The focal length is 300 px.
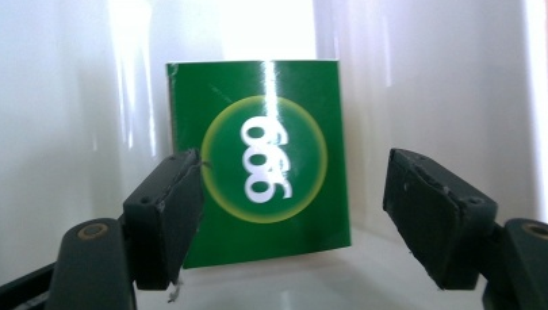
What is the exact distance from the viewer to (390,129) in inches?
8.85

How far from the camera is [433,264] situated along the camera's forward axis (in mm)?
78

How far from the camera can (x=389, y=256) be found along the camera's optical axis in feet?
0.734

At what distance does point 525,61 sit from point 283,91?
0.749 feet

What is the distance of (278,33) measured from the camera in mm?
209

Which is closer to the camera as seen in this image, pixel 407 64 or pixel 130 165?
pixel 130 165

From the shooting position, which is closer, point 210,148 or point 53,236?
point 210,148

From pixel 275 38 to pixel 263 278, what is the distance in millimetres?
170

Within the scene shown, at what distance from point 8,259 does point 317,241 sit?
0.188 meters

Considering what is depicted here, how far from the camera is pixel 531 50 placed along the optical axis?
248 mm

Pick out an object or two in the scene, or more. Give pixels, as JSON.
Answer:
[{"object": "white-and-yellow round logo", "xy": [268, 164]}]

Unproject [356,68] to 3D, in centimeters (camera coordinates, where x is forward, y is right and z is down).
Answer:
(22.0, 6.2, -6.5)

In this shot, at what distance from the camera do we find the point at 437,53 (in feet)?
0.763

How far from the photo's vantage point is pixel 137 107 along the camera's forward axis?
19.2cm

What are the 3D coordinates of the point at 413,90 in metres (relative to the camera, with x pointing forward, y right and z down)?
(0.229, 0.108, -0.051)

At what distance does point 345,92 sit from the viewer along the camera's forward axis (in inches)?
8.60

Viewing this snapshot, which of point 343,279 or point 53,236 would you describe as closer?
point 53,236

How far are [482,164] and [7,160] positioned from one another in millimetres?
339
